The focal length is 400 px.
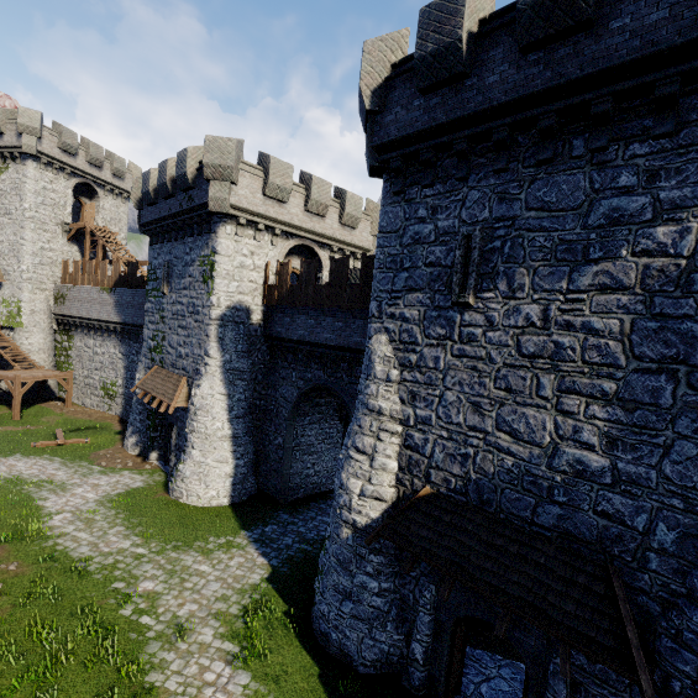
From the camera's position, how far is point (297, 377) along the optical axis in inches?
777

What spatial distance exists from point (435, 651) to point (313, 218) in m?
19.7

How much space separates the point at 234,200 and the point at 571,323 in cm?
1602

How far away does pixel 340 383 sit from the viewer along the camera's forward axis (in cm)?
1749

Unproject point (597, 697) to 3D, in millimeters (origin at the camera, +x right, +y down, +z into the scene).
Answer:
(4790, 6715, 7203)

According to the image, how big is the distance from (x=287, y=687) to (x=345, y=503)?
15.1ft

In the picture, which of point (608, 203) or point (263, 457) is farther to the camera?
point (263, 457)

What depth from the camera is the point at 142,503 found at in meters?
18.9

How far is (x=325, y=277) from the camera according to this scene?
23449 mm

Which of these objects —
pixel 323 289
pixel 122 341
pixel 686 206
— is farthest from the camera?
pixel 122 341

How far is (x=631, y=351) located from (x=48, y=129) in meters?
43.9

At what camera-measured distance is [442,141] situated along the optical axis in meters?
9.82

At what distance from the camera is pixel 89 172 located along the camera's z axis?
123ft

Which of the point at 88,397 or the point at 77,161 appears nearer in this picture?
the point at 88,397

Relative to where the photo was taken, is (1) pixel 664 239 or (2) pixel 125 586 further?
(2) pixel 125 586

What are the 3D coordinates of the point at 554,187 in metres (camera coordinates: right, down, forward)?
(4.33, -3.39, 8.26)

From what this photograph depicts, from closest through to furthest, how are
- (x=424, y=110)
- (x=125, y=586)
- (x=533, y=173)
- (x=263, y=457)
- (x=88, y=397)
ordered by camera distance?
(x=533, y=173), (x=424, y=110), (x=125, y=586), (x=263, y=457), (x=88, y=397)

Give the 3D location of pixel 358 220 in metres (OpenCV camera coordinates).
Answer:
(0.64, -7.62, 23.81)

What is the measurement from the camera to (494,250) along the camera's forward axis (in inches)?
360

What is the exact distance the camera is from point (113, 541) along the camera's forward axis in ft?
51.1

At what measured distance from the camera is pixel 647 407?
6893 millimetres

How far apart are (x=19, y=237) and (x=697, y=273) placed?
4329 cm

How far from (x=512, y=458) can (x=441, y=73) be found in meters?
9.09
